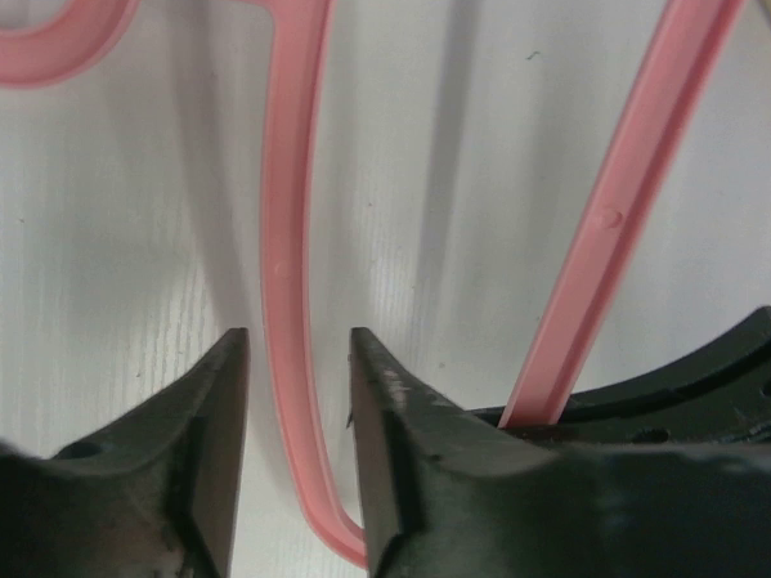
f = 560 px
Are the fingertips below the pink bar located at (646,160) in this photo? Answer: yes
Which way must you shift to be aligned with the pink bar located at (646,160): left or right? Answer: right
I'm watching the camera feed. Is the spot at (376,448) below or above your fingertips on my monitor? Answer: below
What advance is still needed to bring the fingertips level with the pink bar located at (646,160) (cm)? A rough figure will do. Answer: 4
